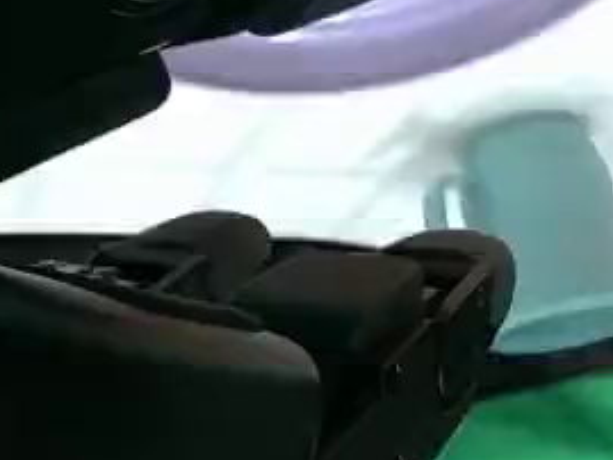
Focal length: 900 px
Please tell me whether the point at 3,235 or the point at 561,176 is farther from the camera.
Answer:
the point at 3,235
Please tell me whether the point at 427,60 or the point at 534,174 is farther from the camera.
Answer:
the point at 534,174
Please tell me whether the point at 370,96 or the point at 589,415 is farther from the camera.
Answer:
the point at 589,415
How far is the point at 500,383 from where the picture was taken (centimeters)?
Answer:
95.5 cm
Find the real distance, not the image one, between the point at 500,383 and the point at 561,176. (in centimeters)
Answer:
58.8 cm
